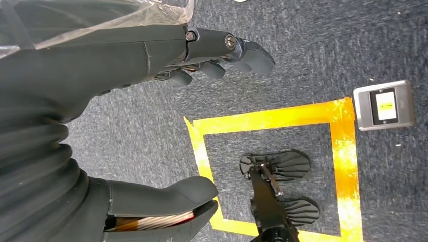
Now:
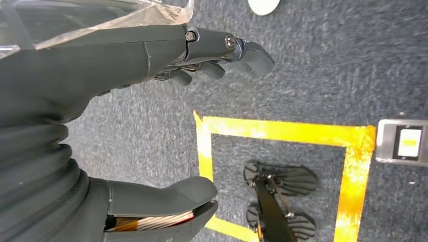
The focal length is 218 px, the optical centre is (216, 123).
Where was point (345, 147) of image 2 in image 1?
[328, 123]
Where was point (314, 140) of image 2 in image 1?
[298, 122]
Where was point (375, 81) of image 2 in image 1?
[340, 55]
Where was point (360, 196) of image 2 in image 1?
[353, 168]
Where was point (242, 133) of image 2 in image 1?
[231, 129]
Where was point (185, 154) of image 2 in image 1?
[183, 160]
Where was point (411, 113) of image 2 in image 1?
[380, 78]
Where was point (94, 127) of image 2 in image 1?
[97, 151]
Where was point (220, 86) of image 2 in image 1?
[203, 89]
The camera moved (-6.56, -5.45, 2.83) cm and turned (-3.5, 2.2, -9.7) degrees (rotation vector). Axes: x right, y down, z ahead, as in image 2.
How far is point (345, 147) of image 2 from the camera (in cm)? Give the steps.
Match in image 1: (328, 123)
Lens distortion: small
Corrected for the turn = (328, 123) rotated by (3.5, -2.2, 9.7) degrees = (317, 128)
Parallax in x = 317 - 345 = -28 px
Pixels from centre = 317 - 216 = 101 px
Depth = (focal length × move right - pixels from centre × move ahead) / parallax = (218 × (-6.56) - 101 × 2.83) / (-28) = (-1430.08 - 285.83) / (-28) = -1715.91 / (-28) = 61.3 cm
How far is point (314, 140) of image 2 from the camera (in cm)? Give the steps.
Match in image 1: (298, 122)
Lens distortion: small
Corrected for the turn = (298, 122) rotated by (3.5, -2.2, 9.7) degrees = (289, 122)
Parallax in x = 289 - 314 = -25 px
Pixels from centre = 289 - 216 = 73 px
Depth = (focal length × move right - pixels from centre × move ahead) / parallax = (218 × (-6.56) - 73 × 2.83) / (-25) = (-1430.08 - 206.59) / (-25) = -1636.67 / (-25) = 65.5 cm
